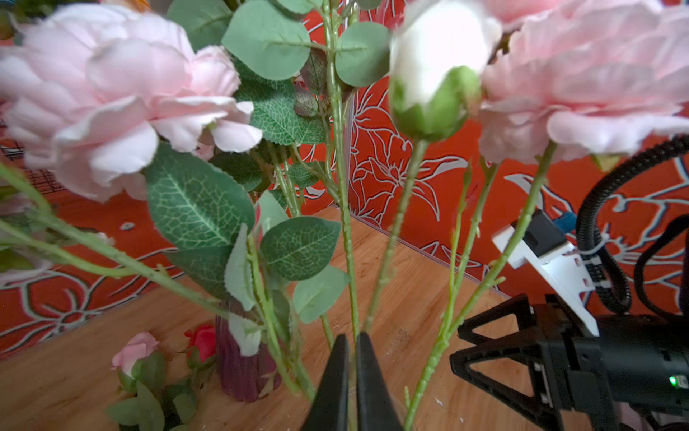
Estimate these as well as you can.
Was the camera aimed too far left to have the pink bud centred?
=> no
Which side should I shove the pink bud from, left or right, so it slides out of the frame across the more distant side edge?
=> left
